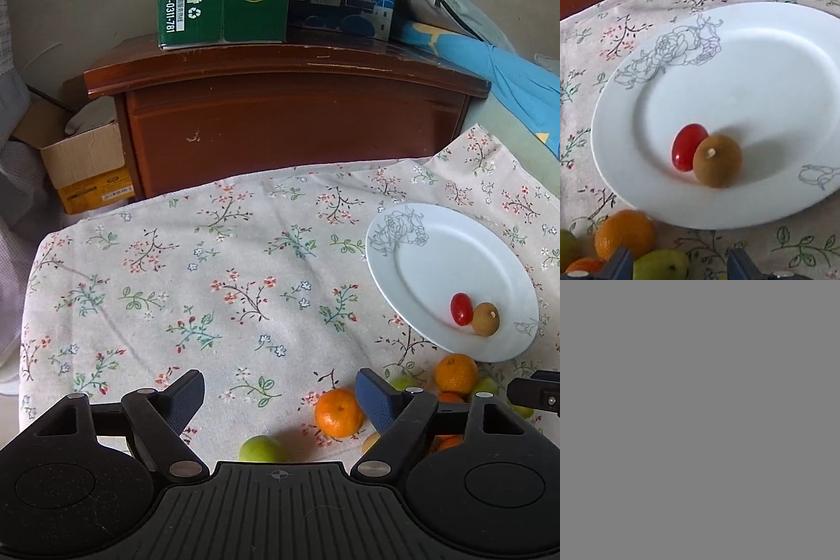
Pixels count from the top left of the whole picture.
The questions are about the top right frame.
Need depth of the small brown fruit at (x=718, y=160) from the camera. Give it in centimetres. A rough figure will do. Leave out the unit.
21
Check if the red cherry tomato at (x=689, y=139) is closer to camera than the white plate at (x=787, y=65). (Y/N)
Y
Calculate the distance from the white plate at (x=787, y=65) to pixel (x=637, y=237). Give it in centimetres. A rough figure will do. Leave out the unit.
16
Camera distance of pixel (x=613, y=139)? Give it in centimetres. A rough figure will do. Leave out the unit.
26
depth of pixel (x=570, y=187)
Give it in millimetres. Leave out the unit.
263
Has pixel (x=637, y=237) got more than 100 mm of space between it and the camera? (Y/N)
Y
